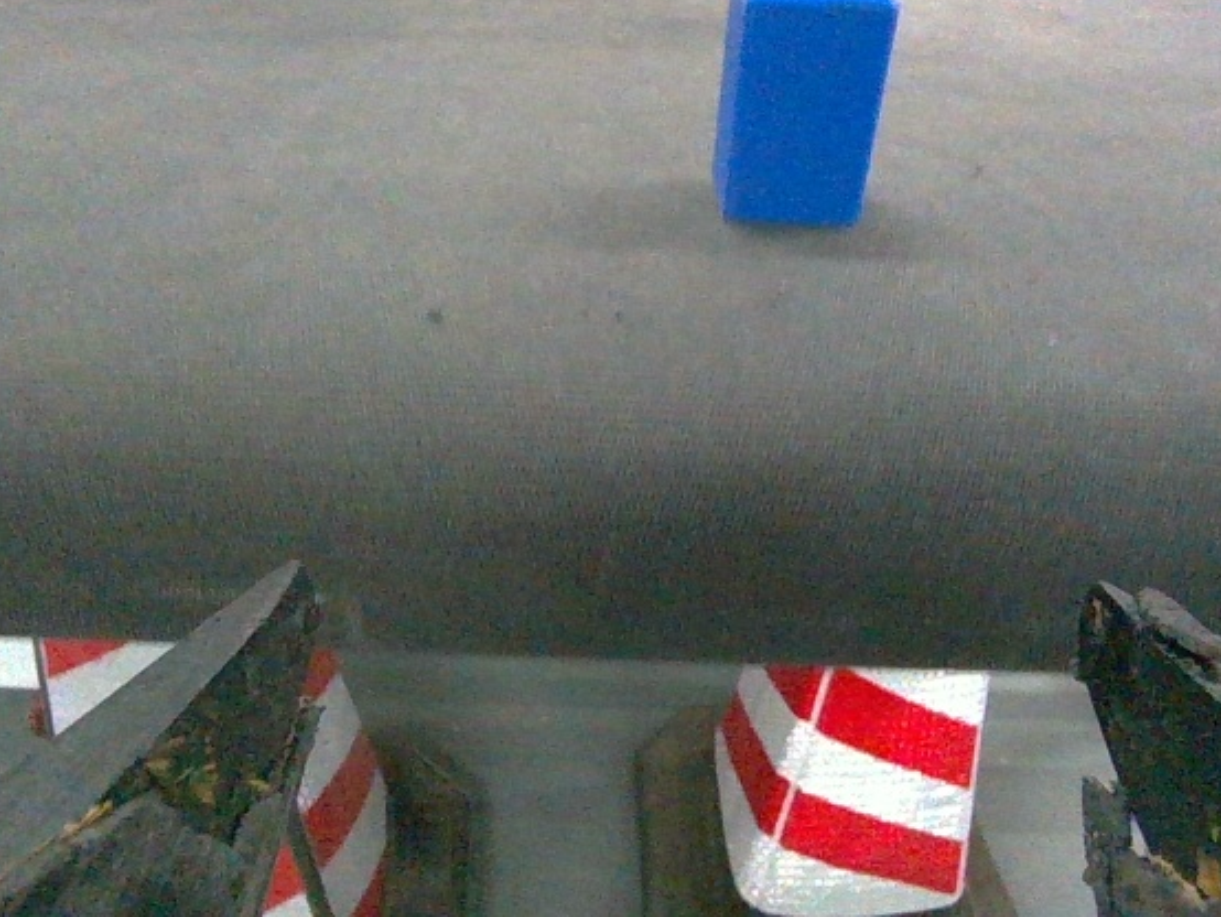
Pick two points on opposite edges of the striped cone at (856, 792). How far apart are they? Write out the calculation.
Real size ≈ 22.9 cm
Edges: (720, 789), (973, 796)
Apparent size = √((973 - 720)² + (796 - 789)²) = 253 px
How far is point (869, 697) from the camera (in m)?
0.679
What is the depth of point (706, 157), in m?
0.359
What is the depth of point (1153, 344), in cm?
23.6
